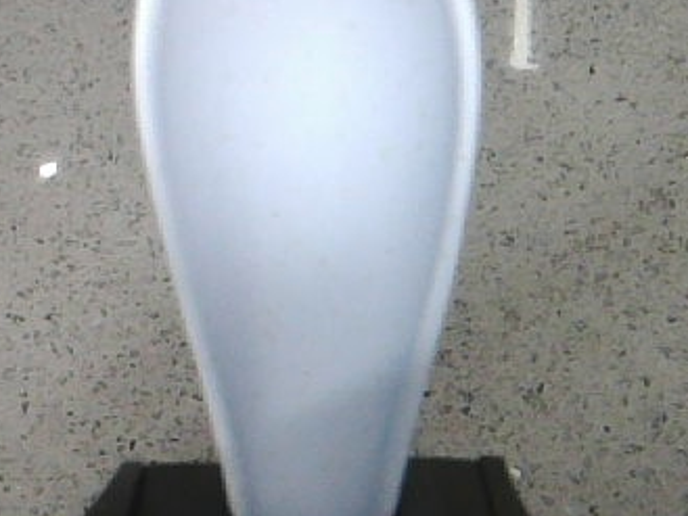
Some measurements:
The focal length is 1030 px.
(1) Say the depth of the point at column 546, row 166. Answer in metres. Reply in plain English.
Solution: Close to 0.343 m.
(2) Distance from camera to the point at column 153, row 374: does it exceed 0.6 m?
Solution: No.
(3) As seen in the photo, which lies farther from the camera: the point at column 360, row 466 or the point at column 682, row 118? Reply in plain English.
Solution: The point at column 682, row 118 is further.
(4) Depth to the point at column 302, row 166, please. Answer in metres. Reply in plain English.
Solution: I'd say 0.114 m.
